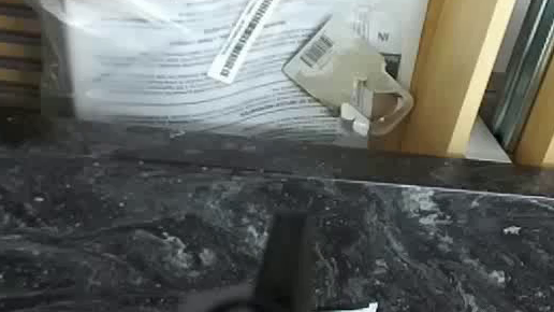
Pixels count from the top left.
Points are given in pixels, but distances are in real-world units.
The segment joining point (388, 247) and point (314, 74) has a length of 15.3 centimeters.
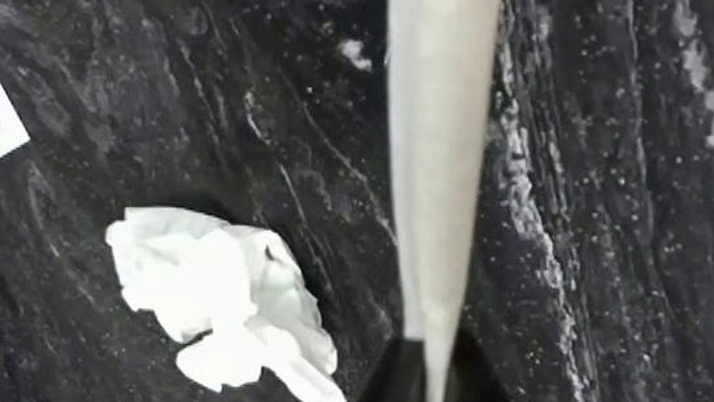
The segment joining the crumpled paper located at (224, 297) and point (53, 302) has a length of 15.9 centimeters.
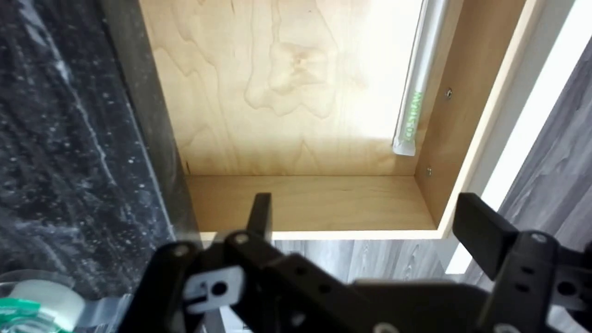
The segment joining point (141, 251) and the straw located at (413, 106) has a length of 25.4 centimeters.
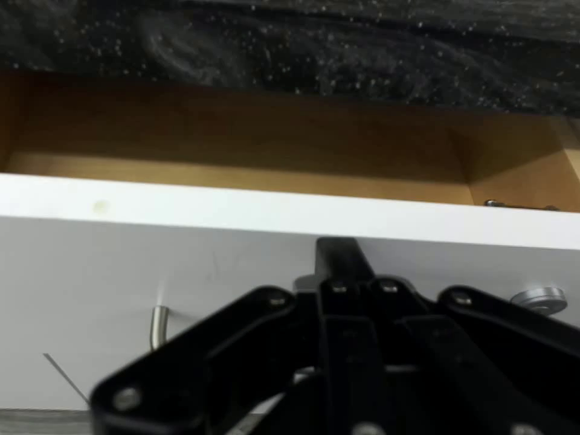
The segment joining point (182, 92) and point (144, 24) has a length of 17.9 centimeters.
